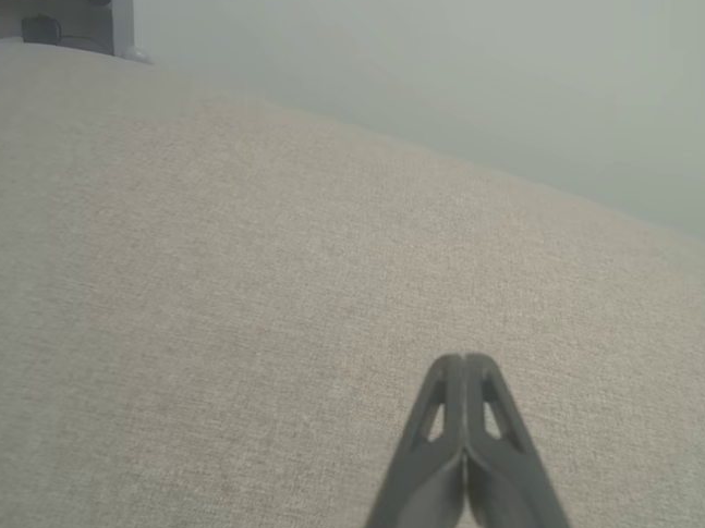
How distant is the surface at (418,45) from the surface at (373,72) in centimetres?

Around 7.4 centimeters

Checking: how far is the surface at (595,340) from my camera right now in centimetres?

Around 30.3 centimeters

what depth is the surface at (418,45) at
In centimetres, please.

Around 74.6 centimeters

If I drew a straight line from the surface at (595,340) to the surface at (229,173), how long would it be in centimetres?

Around 25.4 centimeters

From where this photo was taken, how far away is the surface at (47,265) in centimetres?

Around 27.9 centimeters

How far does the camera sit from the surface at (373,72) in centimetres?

Around 78.2 centimeters

